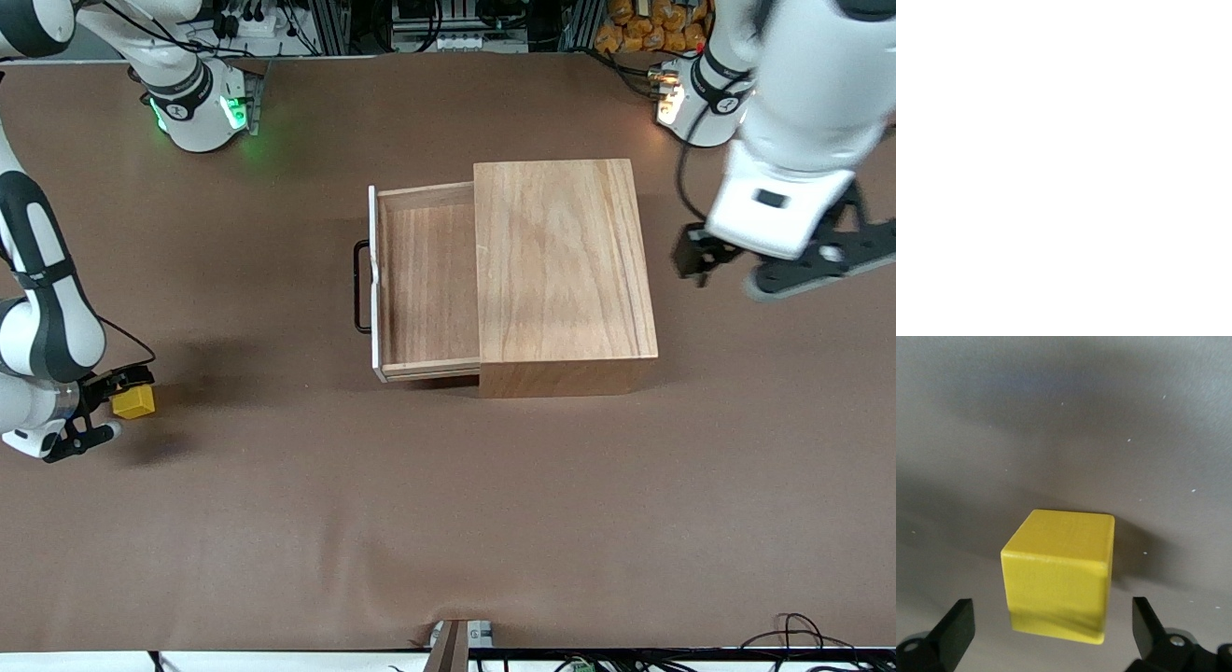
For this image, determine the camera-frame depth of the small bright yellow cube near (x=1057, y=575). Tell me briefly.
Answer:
It's roughly 12.5 centimetres from the lens.
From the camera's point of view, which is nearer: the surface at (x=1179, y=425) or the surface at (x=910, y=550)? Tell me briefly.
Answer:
The surface at (x=1179, y=425) is nearer.
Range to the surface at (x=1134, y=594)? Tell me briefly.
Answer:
I'd say 17.9 centimetres.
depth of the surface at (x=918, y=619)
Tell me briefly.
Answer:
Maybe 23.9 centimetres.
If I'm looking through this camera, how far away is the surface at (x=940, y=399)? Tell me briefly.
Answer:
15.8 centimetres or so.
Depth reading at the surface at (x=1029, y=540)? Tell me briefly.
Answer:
13.6 centimetres.
